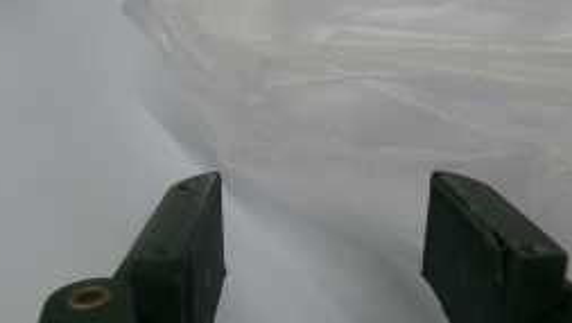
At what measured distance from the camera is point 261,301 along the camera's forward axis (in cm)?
13.6

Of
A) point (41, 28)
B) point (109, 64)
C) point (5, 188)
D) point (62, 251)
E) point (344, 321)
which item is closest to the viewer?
point (344, 321)

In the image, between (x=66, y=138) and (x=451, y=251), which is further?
(x=66, y=138)

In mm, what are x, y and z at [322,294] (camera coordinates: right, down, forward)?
(10, 37, 133)

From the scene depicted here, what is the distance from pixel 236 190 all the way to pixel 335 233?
36 millimetres

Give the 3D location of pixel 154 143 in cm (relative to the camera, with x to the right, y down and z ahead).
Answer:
(-4.6, -0.6, 17.6)

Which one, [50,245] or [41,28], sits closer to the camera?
[50,245]

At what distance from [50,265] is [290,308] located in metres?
0.08

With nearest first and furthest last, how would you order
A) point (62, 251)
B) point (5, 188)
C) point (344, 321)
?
point (344, 321) → point (62, 251) → point (5, 188)

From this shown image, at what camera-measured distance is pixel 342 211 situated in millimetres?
145

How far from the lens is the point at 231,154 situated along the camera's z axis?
16.5 centimetres

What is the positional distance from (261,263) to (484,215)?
0.08 meters

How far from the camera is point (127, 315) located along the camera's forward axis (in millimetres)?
64

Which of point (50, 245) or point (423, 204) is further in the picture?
point (50, 245)

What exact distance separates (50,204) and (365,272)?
111 mm

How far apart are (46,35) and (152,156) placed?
0.320ft

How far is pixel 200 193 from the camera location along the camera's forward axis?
0.09 meters

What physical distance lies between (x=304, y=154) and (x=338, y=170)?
1.3 cm

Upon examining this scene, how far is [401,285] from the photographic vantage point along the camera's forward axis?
0.423ft

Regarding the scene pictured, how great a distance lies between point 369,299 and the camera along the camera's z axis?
12.9 centimetres

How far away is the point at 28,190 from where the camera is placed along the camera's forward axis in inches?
6.98

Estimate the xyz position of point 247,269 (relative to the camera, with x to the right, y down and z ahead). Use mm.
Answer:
(-11, 32, 142)

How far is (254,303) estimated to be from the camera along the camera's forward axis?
13.6cm
